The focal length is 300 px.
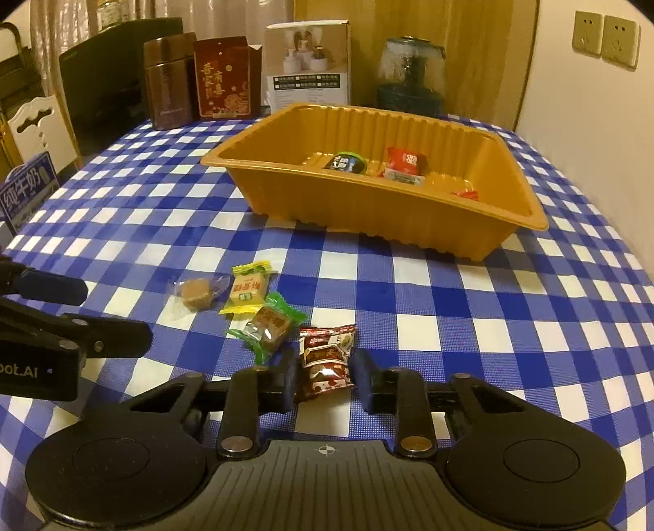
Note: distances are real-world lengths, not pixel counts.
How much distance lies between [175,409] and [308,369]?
0.081 meters

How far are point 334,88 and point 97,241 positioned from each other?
40.6cm

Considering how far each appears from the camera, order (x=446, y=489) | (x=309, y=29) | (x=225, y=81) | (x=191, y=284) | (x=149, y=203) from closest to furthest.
(x=446, y=489), (x=191, y=284), (x=149, y=203), (x=309, y=29), (x=225, y=81)

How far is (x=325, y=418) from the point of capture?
0.147 meters

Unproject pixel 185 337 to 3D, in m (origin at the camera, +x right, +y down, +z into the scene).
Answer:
(-0.093, 0.036, 0.184)

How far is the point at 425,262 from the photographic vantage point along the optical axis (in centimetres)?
23.3

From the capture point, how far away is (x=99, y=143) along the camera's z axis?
0.684m

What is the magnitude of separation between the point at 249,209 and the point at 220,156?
67 mm

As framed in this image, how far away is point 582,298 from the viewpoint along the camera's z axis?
8.10 inches

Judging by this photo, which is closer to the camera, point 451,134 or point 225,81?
point 451,134

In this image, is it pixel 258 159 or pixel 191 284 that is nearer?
pixel 191 284

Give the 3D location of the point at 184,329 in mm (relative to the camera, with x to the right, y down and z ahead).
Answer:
(-96, 31, 188)

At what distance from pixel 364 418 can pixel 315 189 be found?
161 mm

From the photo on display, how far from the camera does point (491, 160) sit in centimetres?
28.6

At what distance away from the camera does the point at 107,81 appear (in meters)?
0.553

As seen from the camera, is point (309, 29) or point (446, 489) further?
point (309, 29)

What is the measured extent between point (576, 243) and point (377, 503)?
1.200ft

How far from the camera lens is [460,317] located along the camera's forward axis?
0.641ft

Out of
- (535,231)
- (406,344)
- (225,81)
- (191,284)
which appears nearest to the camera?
(406,344)

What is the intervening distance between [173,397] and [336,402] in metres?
0.093

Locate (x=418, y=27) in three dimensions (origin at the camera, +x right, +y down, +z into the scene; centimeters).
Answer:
(17.9, -50.0, 42.2)

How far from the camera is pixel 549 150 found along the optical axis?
43.9cm

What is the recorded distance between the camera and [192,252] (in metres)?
0.242
